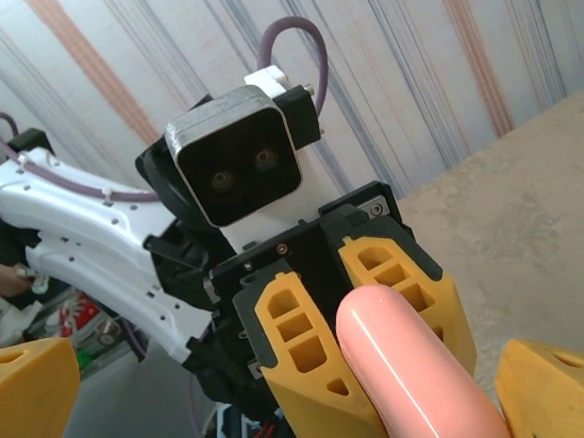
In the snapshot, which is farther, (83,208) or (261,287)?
(83,208)

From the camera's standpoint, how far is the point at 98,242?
345 millimetres

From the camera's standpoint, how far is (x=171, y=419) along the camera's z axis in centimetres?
60.5

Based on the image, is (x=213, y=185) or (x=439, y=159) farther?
(x=439, y=159)

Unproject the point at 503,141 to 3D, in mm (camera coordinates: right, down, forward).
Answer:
(341, -125, 677)

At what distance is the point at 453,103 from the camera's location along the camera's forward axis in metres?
0.725

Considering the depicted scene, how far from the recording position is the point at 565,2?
67.7 centimetres

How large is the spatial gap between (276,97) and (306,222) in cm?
5.9

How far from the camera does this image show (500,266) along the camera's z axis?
493mm

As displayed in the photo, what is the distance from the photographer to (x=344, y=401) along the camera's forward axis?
0.117m

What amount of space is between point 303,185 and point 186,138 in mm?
59

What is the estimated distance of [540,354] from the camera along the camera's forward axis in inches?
3.30

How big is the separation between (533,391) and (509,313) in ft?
1.332

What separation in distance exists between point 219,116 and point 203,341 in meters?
0.327

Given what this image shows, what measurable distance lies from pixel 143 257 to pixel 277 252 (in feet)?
0.586

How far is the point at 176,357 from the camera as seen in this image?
0.432 m

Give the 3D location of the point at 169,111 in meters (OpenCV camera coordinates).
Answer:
(-0.197, -0.174, 0.664)

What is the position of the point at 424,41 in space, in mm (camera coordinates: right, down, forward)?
(216, -288, 674)

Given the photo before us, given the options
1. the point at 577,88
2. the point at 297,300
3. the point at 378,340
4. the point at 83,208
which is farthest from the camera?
the point at 577,88

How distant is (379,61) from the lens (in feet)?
2.220

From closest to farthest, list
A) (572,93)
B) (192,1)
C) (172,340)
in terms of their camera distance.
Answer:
(172,340) → (192,1) → (572,93)

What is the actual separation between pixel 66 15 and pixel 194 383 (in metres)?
0.575

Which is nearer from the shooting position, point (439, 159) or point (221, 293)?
point (221, 293)
